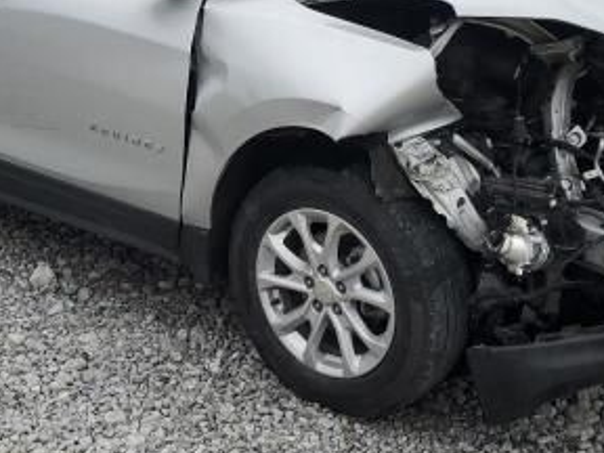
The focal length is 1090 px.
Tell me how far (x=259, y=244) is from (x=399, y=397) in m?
0.60

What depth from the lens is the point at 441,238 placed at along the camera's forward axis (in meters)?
2.95

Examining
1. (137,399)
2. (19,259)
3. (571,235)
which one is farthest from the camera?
(19,259)

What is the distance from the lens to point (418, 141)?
9.66ft

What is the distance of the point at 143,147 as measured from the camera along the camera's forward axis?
340 cm

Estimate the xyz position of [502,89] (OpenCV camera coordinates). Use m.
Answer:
(0.57, -0.39, 3.10)

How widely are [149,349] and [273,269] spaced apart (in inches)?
26.1

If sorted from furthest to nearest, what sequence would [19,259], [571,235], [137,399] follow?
[19,259] > [137,399] > [571,235]

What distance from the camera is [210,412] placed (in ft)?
10.9

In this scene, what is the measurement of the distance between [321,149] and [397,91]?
335 millimetres

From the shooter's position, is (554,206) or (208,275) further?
(208,275)

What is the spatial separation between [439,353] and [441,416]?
416mm

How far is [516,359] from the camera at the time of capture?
288 centimetres

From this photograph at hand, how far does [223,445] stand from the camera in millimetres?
3175

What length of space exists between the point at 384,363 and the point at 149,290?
4.20 feet

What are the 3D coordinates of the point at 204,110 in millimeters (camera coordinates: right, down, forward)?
(-288, -344, 3202)

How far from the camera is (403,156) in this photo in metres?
2.92

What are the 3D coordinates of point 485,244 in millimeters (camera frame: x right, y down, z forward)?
(485, 45, 2923)

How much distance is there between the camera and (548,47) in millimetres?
2969

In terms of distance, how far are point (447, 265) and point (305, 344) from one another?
0.56 m

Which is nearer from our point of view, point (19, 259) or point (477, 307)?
point (477, 307)

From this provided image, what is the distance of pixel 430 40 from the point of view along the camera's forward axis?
302 cm

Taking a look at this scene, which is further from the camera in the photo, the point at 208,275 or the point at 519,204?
the point at 208,275
